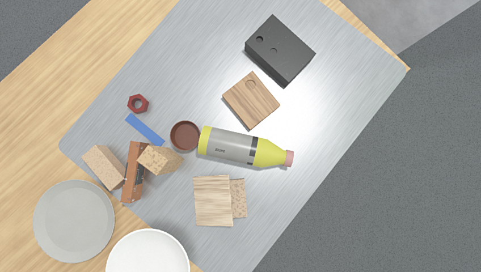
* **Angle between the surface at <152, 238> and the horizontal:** 36°
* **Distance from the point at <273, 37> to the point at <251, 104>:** 125 mm
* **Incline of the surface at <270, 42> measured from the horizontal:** 0°
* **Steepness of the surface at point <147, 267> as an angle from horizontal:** 0°
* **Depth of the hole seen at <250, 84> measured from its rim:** 5 mm
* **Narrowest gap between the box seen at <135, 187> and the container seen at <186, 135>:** 46 mm
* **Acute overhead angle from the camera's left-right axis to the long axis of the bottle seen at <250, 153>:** 12°
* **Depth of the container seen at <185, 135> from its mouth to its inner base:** 22 mm
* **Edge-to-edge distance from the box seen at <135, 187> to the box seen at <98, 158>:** 4 mm
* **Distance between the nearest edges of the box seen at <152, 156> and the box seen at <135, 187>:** 24 mm
